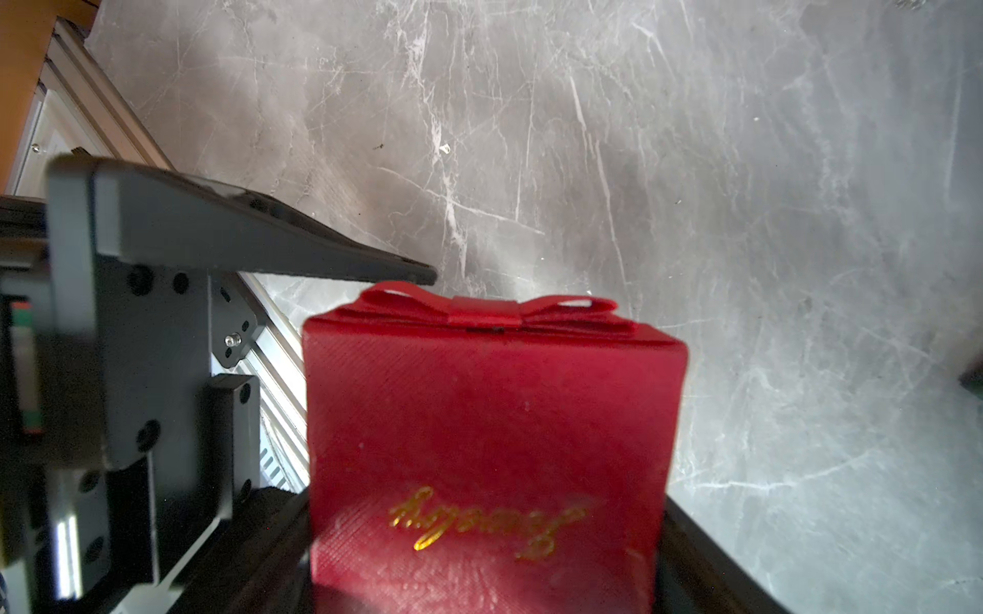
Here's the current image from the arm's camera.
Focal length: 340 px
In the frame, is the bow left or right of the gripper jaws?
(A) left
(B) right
A
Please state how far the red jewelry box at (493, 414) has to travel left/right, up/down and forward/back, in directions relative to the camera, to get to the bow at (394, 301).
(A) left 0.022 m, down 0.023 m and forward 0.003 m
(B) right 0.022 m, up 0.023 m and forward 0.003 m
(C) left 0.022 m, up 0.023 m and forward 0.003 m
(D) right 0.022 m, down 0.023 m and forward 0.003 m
C
